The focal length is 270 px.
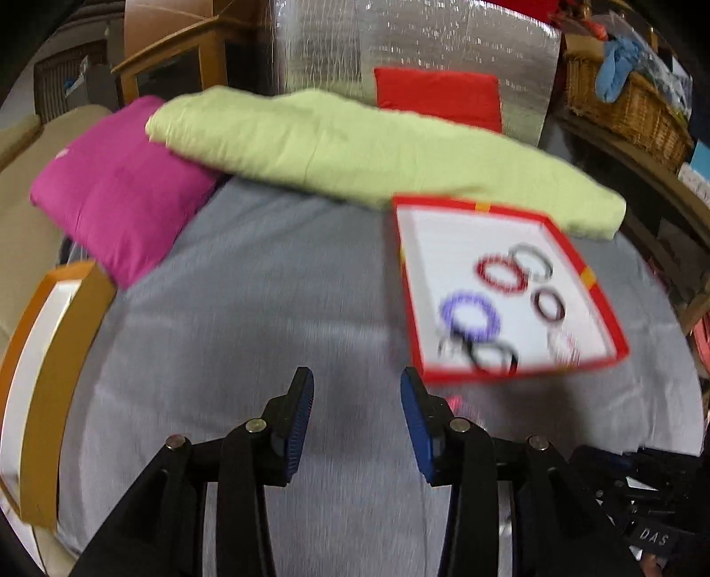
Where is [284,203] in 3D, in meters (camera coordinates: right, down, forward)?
(-0.103, -0.150, 0.375)

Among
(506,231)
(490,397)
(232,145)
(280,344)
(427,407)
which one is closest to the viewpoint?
(427,407)

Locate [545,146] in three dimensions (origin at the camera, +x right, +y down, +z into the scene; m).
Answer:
(0.753, -0.623, 0.738)

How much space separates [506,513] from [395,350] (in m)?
0.17

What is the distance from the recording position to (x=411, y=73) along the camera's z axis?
603 millimetres

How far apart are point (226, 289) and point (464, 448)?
0.27m

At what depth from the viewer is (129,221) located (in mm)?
266

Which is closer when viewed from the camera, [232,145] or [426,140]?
[232,145]

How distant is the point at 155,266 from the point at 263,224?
6.35 inches

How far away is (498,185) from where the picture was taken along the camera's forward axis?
362mm

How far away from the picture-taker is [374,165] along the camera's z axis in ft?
1.09

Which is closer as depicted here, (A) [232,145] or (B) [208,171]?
(A) [232,145]

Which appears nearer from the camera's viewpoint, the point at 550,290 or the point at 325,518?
the point at 325,518

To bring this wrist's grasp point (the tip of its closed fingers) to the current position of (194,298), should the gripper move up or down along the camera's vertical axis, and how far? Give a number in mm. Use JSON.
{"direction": "up", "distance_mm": 42}

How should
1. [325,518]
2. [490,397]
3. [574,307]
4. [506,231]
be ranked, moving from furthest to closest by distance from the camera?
[506,231], [574,307], [490,397], [325,518]

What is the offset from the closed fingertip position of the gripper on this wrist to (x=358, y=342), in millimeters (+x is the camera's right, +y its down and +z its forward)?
(4, -2, 103)

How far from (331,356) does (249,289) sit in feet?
0.38

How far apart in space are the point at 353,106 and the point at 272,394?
22.70 inches

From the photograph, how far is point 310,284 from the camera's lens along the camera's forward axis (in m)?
0.28

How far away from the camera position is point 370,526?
0.14 m

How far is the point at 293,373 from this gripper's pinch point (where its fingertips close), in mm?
97

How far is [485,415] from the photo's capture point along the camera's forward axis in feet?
0.61

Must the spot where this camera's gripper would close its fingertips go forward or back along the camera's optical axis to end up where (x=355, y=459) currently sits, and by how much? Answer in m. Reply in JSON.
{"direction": "forward", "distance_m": 0.038}

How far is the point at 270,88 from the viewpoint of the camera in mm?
681

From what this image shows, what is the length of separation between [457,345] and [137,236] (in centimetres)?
40.6

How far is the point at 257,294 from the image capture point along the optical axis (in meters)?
0.27

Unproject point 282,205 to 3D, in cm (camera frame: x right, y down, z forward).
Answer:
(-10.5, -14.4, 37.0)
